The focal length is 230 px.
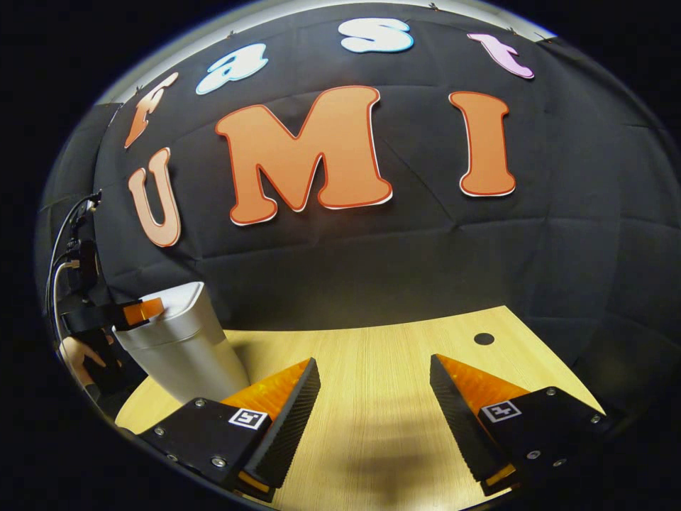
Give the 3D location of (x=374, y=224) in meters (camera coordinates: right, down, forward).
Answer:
(0.068, -0.072, 0.457)

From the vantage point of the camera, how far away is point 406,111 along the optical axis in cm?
36.1

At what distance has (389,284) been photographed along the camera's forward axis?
1.697ft

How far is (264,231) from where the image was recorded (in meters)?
0.478

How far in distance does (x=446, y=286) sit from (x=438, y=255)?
101mm

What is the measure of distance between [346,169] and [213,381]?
0.524 meters

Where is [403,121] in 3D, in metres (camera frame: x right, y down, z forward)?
(0.117, -0.310, 0.371)

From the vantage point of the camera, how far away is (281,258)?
0.502 m

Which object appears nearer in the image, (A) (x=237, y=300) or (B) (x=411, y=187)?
(B) (x=411, y=187)

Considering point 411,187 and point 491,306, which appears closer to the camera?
point 411,187

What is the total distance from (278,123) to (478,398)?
0.539 meters

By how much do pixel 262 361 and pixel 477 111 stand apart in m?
0.876

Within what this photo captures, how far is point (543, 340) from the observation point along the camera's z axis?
19.56 inches

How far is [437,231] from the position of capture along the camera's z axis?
1.486 feet

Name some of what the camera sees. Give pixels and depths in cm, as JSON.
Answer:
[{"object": "garbage bin", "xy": [184, 347], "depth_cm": 27.4}]

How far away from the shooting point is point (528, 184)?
1.266 ft

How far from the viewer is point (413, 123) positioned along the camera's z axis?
0.371 metres
